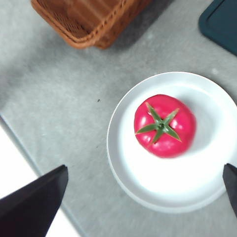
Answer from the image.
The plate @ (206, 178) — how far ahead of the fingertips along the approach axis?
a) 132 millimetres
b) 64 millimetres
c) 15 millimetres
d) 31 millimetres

a) 132 millimetres

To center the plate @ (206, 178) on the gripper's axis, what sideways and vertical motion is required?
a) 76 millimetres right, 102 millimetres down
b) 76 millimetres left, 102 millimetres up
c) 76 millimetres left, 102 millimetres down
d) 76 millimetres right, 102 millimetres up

a) 76 millimetres right, 102 millimetres down

